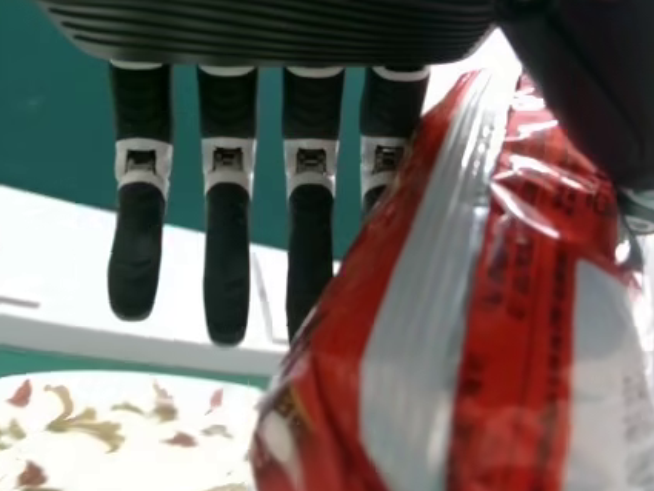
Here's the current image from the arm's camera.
- Could you estimate how far the point at (x=116, y=433) is from the camera? Give it in cm.
- 25.9cm
- How far does the point at (x=86, y=73) sit from the point at (x=145, y=368)? Give it in cm.
- 22.5cm
- i need the depth for the point at (x=94, y=299)
Give it in cm.
- 39.1cm
- Report the point-to-point distance between the point at (x=257, y=365) and the point at (x=116, y=433). Give it in cm.
- 19.3cm
- What is the depth value of the point at (x=145, y=368)? Give it in cm.
- 39.9cm
- How far from the camera would you say the point at (x=86, y=73) is? Give it in cm.
- 42.1cm
- depth of the point at (x=266, y=359)
Give it in cm.
- 44.8cm
